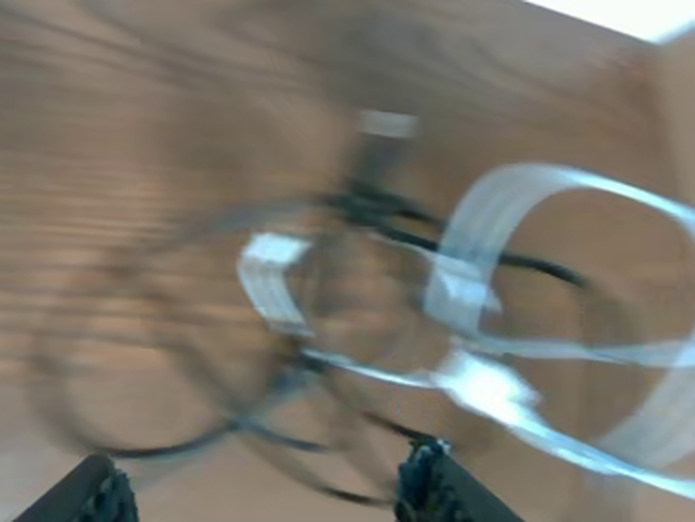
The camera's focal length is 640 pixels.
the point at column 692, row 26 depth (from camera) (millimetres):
895
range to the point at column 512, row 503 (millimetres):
570
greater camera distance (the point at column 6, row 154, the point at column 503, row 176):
point at column 503, row 176
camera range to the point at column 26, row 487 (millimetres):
323
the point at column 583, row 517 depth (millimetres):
630
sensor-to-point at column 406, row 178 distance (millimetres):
568
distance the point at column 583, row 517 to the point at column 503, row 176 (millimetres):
335
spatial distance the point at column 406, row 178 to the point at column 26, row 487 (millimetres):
383
